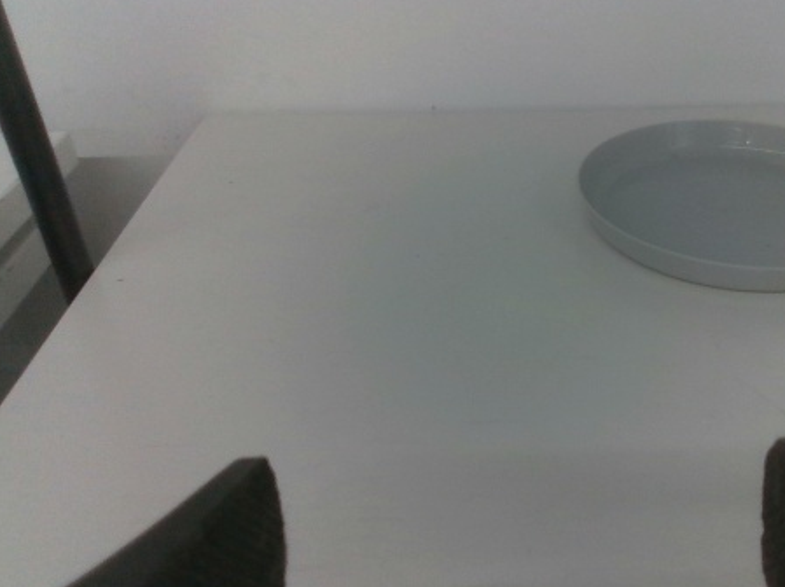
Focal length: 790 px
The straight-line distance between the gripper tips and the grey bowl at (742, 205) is 40.1 centimeters.
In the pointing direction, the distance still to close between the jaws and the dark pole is 30.6 centimeters.
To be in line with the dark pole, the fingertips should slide 24.3 centimeters to the left.
